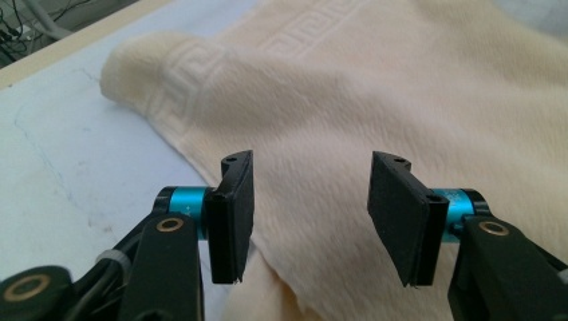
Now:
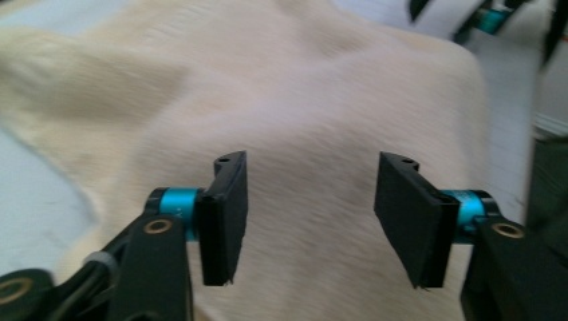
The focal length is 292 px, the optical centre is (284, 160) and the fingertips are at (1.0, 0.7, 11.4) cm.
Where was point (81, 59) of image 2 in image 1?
[231, 65]
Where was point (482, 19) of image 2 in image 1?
out of view
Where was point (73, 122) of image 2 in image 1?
[217, 131]
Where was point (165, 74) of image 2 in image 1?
[315, 81]
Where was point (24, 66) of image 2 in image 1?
[178, 71]
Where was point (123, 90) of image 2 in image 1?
[271, 98]
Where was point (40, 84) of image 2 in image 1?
[191, 90]
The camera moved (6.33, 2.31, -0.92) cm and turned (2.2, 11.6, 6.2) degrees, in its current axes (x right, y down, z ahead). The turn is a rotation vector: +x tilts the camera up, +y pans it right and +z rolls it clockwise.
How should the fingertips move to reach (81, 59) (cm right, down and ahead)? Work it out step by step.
In image 1: (231, 65)
Lens distortion: small
With the camera's turn undone = (231, 65) rotated by (-2.2, -11.6, -6.2) degrees = (158, 82)
Parallax in x = 158 - 81 = 77 px
Pixels from centre = 158 - 284 = -126 px
Depth = (focal length * move right - pixels from centre * move ahead) / parallax = (292 * 6.33 - (-126) * (-0.92)) / 77 = (1848.36 - 115.92) / 77 = 1732.44 / 77 = 22.5 cm
Right of the camera: about -15.9 cm
Down from the camera: about -7.9 cm
From the fingertips = (right, down, depth) - fingertips = (-15.9, -7.9, 22.5) - (1.0, 0.7, 11.4) = (-16.9, -8.6, 11.1) cm
Is that point where the fingertips would close? no
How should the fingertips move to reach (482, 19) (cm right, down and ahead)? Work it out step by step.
In image 1: out of view, so can't triangulate
Estimated depth: about 22.5 cm
Right of the camera: about 15.5 cm
Down from the camera: about -11.0 cm
From the fingertips = (right, down, depth) - fingertips = (15.5, -11.0, 22.5) - (1.0, 0.7, 11.4) = (14.5, -11.7, 11.1) cm
Is that point where the fingertips would close? no
